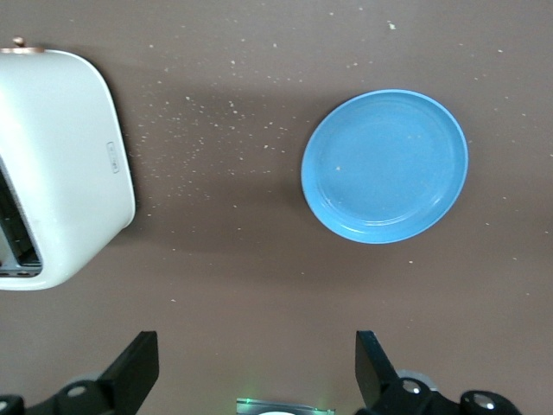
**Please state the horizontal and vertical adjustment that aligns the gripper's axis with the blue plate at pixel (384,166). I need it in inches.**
right: 5.6 and up: 3.8

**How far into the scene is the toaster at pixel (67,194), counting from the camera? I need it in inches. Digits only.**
12.7

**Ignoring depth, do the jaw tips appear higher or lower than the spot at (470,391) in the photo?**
higher

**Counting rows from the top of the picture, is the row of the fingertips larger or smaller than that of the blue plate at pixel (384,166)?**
larger

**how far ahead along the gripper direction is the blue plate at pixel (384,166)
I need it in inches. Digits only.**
10.5

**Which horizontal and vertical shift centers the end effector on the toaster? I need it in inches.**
left: 7.7 and up: 2.5

